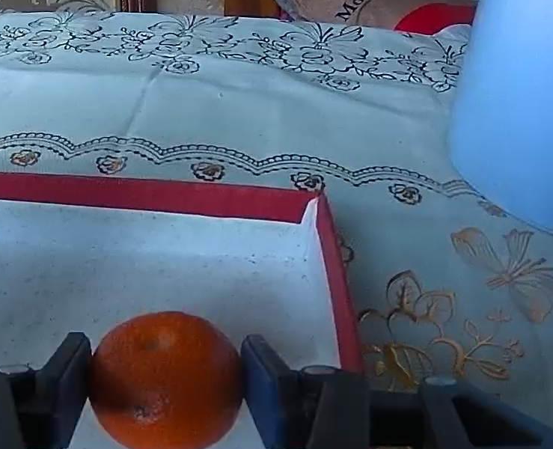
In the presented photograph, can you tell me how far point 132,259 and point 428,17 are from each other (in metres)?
0.852

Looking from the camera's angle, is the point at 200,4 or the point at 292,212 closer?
the point at 292,212

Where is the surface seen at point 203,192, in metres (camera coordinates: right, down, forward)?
(-0.029, -0.013, 0.225)

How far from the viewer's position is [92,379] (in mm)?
122

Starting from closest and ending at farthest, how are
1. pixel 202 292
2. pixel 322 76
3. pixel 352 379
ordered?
pixel 352 379 < pixel 202 292 < pixel 322 76

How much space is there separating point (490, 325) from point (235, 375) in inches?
5.55

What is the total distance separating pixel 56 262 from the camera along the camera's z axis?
222 millimetres

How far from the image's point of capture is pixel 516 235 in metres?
0.278

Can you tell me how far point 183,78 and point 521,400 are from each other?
30.7cm

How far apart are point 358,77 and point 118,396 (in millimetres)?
358

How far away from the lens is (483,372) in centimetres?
20.5

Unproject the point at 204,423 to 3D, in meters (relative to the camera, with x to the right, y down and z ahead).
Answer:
(-0.015, 0.045, 0.121)

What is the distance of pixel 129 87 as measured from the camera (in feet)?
1.221

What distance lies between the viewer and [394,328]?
222 millimetres

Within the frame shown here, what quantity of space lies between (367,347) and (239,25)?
38.1cm

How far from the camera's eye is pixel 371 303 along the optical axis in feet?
0.759

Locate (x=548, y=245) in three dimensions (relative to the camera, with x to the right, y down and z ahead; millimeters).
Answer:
(147, 12, 274)

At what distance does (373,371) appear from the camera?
0.203m

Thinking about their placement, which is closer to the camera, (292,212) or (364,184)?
(292,212)

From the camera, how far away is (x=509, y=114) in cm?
28.6

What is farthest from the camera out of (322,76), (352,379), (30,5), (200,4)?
(200,4)

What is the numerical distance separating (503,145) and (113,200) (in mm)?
211
